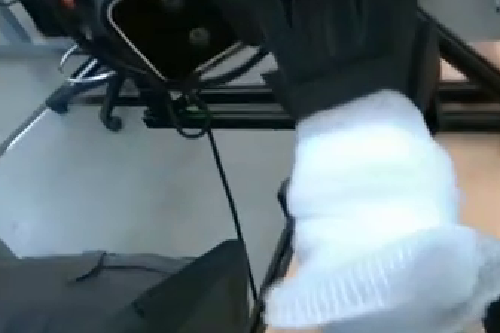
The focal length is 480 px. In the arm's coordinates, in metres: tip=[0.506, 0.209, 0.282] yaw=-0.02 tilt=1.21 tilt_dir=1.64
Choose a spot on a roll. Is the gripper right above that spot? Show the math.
Roll: at (374, 195)
Where the gripper would land: (365, 265)
Gap right in the image ~ 0.005 m
Gap up in the image ~ 0.001 m
Image right, in the arm's axes = (cos(yaw), sin(yaw)) = (cos(-0.02), sin(-0.02)) = (1.000, -0.020)
Image up, in the arm's axes = (-sin(yaw), cos(yaw)) = (0.020, 1.000)
Move = gap right * image right + gap up * image up = 0.005 * (1.000, -0.020) + 0.001 * (0.020, 1.000) = (0.005, 0.001) m
New position = tip + move = (0.506, 0.209) + (0.005, 0.001) = (0.511, 0.210) m
Length of the move = sqrt(0.005**2 + 0.001**2) = 0.005 m
Lined up (within 0.02 m)? 0.005 < 0.02, so yes
